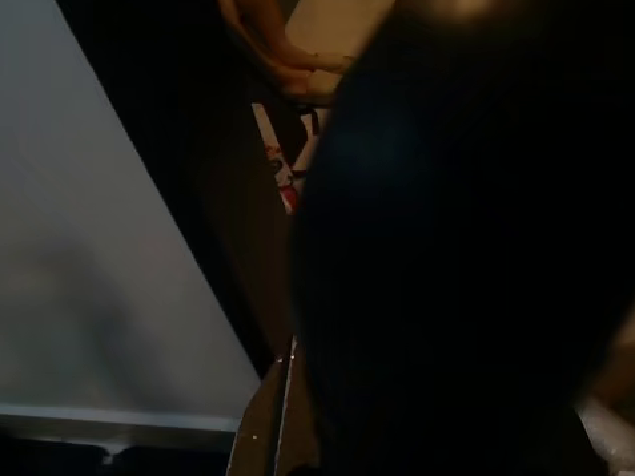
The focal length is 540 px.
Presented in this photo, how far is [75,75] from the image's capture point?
42.7 cm

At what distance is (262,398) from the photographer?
0.249ft

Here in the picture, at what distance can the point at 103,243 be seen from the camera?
583mm

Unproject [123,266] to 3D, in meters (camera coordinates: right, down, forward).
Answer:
(-0.214, 0.031, 0.605)

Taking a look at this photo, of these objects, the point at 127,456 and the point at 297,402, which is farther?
the point at 127,456

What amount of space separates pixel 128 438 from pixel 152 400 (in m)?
0.13

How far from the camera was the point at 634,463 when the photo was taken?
0.62m

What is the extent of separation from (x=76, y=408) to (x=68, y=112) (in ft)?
1.95

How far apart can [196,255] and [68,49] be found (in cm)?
22.3

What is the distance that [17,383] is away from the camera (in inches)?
33.90

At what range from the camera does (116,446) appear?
0.92 metres

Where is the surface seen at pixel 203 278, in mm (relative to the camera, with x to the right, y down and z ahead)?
(-125, 43, 593)

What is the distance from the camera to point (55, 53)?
41.2cm

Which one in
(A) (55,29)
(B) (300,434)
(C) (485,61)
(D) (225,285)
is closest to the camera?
(C) (485,61)

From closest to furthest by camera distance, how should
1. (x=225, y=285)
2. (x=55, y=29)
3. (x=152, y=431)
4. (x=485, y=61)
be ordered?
(x=485, y=61)
(x=55, y=29)
(x=225, y=285)
(x=152, y=431)

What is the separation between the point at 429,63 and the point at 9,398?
40.26 inches

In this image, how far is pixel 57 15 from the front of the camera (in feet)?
1.25

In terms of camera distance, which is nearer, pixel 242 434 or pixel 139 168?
pixel 242 434

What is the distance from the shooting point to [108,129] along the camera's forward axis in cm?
46.8

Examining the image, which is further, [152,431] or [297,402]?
[152,431]

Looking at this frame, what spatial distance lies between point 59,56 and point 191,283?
0.902 ft

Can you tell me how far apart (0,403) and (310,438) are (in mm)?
1021

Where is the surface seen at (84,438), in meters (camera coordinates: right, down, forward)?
(-0.387, 0.331, 0.932)
